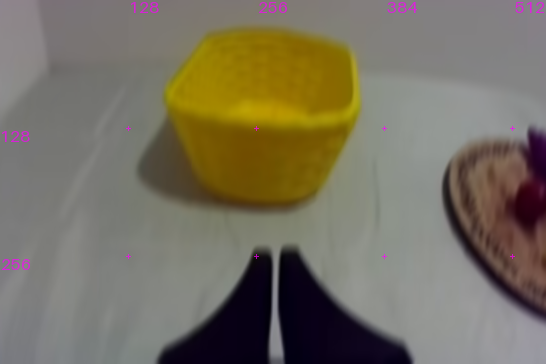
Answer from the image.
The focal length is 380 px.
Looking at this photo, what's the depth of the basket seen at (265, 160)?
34.8 cm
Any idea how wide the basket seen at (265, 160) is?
17.5 cm
